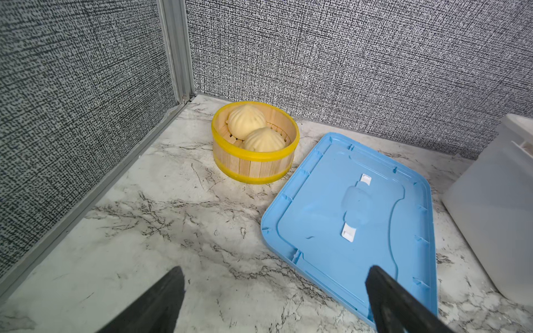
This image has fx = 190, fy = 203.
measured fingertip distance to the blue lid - 25.4cm
